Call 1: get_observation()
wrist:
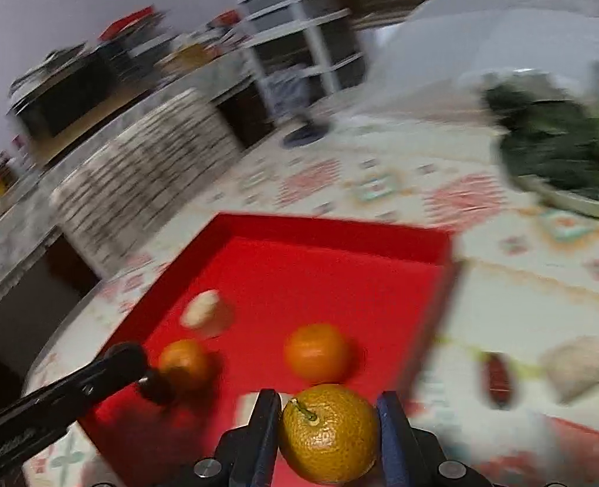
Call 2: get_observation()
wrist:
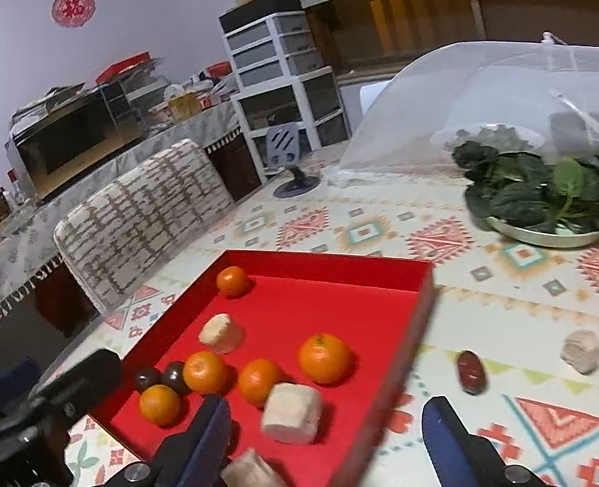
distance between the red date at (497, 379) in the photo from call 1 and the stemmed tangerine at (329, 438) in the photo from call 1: 109mm
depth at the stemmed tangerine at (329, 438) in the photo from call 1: 92mm
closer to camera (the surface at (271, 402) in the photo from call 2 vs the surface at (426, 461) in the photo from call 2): the surface at (426, 461) in the photo from call 2
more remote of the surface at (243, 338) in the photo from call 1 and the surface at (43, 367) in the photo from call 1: the surface at (43, 367) in the photo from call 1
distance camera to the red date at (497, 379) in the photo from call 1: 152mm
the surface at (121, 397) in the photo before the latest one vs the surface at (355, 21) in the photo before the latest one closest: the surface at (121, 397) in the photo before the latest one
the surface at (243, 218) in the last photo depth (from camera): 573mm
